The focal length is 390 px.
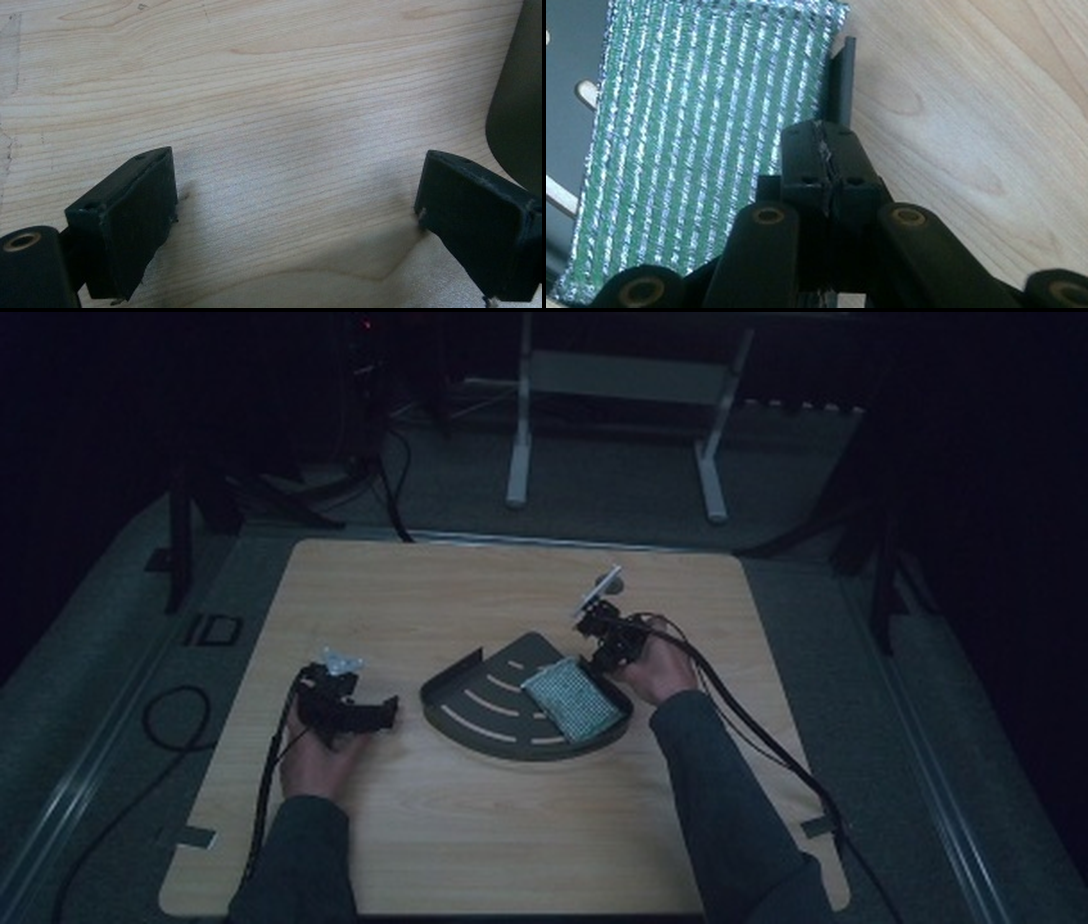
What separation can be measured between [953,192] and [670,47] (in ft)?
0.425

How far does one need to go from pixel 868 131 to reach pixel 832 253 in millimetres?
93

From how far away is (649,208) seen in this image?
0.408ft

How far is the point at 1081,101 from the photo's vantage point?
18.2cm

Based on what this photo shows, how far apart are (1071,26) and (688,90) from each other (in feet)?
0.548

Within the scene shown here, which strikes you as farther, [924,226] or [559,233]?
[559,233]

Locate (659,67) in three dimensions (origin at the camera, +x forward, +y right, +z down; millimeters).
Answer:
(120, -51, -28)

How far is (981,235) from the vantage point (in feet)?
0.585

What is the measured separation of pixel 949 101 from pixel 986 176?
0.120 ft

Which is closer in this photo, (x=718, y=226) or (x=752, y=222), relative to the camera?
(x=752, y=222)

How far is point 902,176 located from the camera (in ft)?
0.564

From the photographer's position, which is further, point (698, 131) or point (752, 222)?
point (698, 131)

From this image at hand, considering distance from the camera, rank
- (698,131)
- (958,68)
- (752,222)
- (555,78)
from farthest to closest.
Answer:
(958,68) > (555,78) > (698,131) > (752,222)

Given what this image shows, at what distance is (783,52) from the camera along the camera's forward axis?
0.421 ft

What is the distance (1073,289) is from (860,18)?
5.13 inches

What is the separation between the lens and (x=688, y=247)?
12.9cm

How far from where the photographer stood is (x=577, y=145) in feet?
0.490

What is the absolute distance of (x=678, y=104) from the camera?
0.123m

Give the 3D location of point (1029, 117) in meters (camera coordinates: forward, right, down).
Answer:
(0.179, 0.092, -0.016)

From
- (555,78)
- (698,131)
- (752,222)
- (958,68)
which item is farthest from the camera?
(958,68)

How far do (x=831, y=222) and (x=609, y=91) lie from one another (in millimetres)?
83

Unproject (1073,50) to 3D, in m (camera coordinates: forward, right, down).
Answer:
(0.181, 0.112, -0.045)

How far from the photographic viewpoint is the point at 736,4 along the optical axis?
0.402 ft
